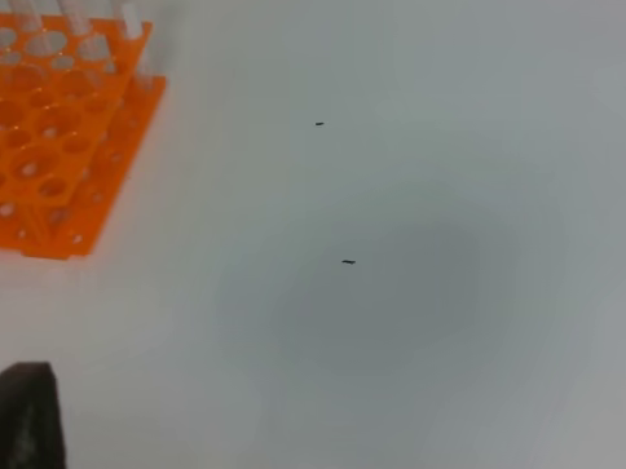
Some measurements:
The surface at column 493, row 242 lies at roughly 477 mm from the camera.
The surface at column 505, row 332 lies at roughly 437 mm from the camera.
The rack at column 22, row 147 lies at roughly 474 mm from the camera.
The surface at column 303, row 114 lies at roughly 558 mm from the camera.
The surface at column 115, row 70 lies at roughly 532 mm from the camera.
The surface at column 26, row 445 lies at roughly 105 mm from the camera.
